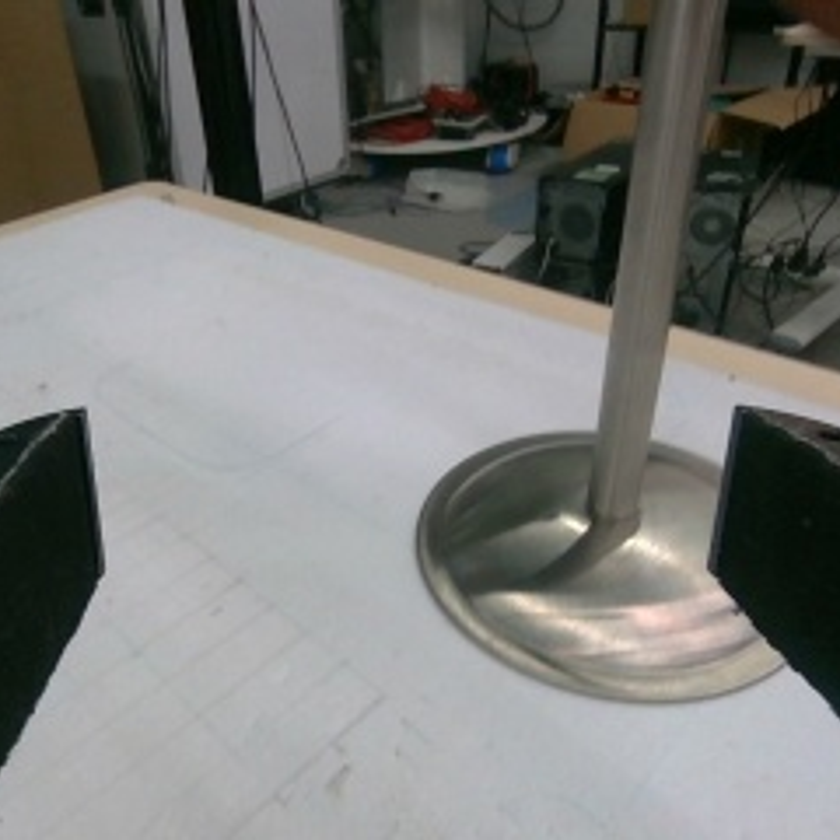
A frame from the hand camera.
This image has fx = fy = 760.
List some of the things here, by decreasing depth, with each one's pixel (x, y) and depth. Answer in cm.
- white desk: [491, 138], 289.5 cm
- brown cardboard panel: [593, 124], 250.4 cm
- brown cardboard panel: [771, 106], 225.4 cm
- cardboard box: [757, 124], 219.8 cm
- black computer tower: [579, 218], 165.9 cm
- black computer tower: [726, 183], 155.3 cm
- silver metal stand: [579, 561], 27.6 cm

